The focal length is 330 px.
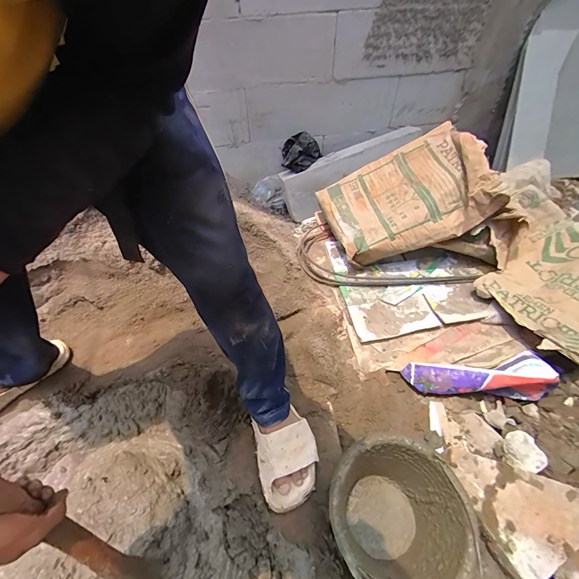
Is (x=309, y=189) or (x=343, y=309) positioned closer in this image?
(x=343, y=309)

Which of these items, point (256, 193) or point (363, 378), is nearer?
point (363, 378)

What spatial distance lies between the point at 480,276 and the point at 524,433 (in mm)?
515

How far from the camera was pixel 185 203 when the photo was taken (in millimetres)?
437

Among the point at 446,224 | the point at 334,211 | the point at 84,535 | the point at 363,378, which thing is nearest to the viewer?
the point at 84,535

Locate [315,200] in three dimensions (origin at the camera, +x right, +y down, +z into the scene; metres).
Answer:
(0.103, -0.356, 1.311)

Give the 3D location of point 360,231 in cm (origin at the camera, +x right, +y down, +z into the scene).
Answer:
(24.5, -20.3, 114.2)

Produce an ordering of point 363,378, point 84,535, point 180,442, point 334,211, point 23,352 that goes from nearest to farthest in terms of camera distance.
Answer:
point 84,535, point 23,352, point 180,442, point 363,378, point 334,211

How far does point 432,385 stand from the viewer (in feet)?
2.850

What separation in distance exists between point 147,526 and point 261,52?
1408 mm

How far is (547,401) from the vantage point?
866 mm

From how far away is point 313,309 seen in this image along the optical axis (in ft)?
3.457

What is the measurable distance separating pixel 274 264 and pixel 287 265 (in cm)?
4.2

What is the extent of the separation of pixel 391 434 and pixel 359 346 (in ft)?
1.196

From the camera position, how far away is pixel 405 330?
103.2 cm

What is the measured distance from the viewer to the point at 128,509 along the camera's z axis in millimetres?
695

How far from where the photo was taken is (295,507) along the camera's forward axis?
0.680 m

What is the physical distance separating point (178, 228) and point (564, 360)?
1.074 metres

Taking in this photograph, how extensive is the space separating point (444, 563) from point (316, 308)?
666 mm

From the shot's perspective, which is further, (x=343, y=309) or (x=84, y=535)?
(x=343, y=309)

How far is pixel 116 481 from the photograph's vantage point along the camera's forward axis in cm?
72.6

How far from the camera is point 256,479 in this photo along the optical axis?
73.3 centimetres

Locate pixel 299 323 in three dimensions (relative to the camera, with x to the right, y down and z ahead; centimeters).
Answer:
(3.1, 10.8, 104.7)
